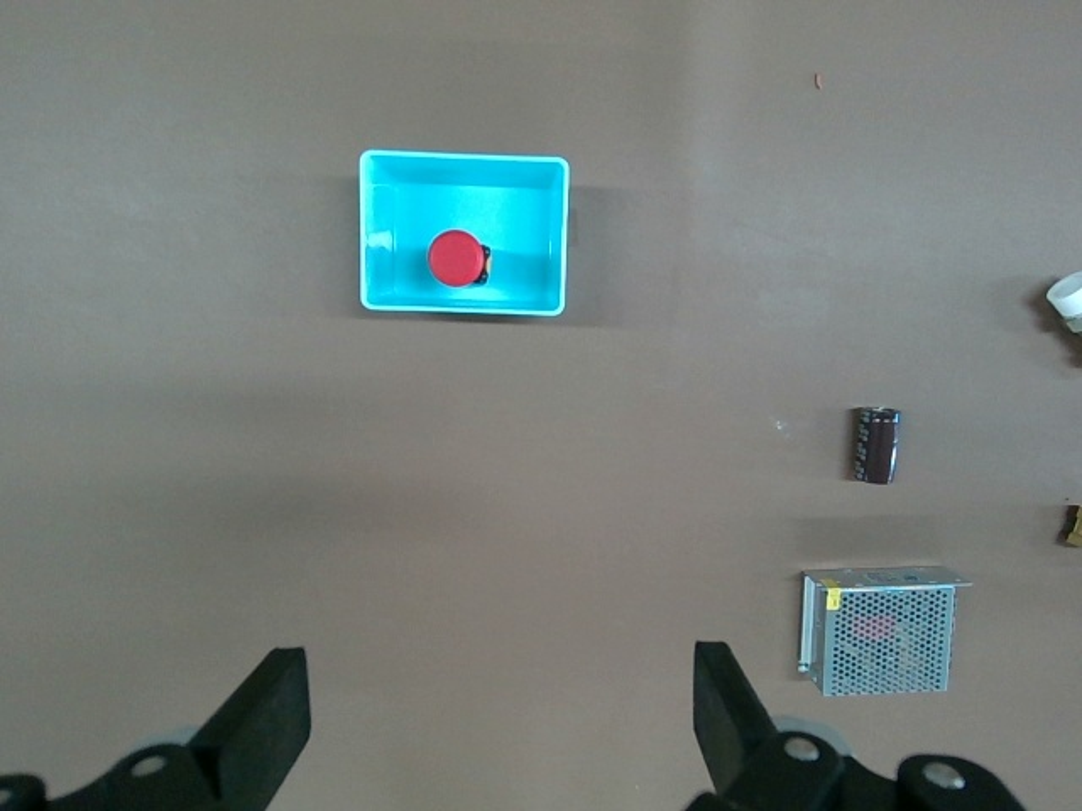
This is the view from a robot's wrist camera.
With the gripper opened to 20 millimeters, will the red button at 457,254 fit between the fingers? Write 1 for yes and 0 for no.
0
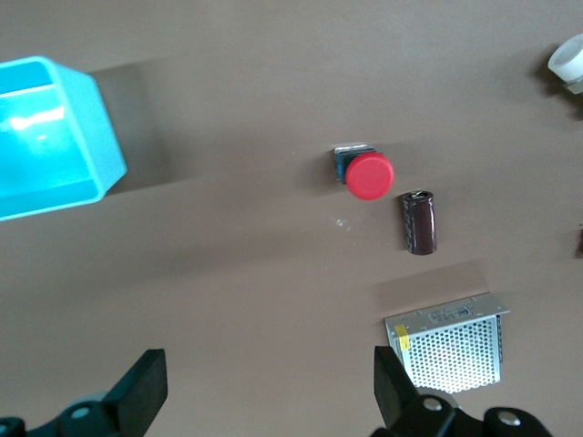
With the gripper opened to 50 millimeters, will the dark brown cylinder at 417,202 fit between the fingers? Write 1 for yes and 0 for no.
1
